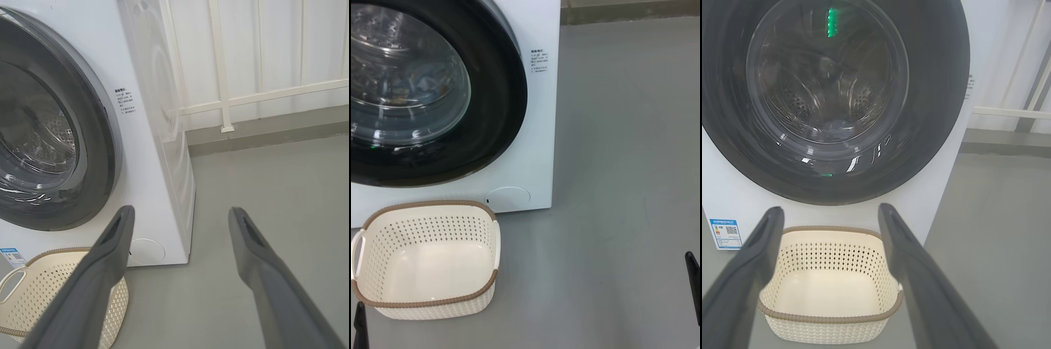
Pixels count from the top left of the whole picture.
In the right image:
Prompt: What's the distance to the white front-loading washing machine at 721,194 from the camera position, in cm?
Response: 48.6 centimeters

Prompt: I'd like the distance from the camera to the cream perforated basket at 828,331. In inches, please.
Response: 15.6 inches

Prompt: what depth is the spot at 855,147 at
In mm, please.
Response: 509 millimeters

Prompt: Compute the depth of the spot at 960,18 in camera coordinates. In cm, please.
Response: 36.8 centimeters

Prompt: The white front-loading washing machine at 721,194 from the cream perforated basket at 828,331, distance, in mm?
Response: 357 millimeters

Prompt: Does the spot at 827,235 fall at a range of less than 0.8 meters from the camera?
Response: yes

